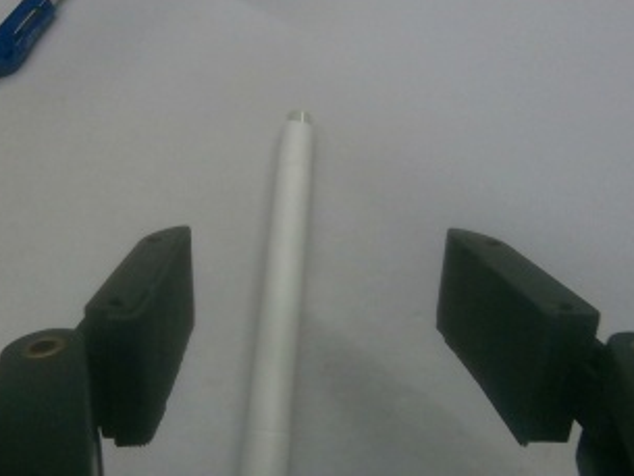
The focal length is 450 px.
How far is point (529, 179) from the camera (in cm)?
17.8
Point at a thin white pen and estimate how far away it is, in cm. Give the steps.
Position in the image: (287, 204)
Edge pixels: (262, 292), (301, 295)
Size in pixels = sqrt((301 - 262)^2 + (295 - 292)^2) = 39 px
Actual size: about 1.3 cm
Distance from the camera = focal length * actual size / size in pixels = 450 * 1.3 / 39 = 15.0 cm
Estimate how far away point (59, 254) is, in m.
0.159
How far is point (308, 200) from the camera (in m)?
0.168
